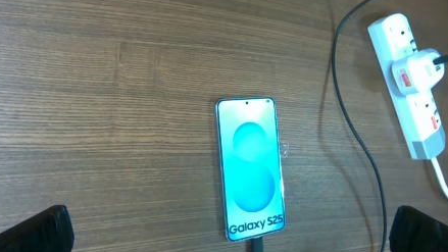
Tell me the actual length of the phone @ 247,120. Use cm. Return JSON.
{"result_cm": 14.5}
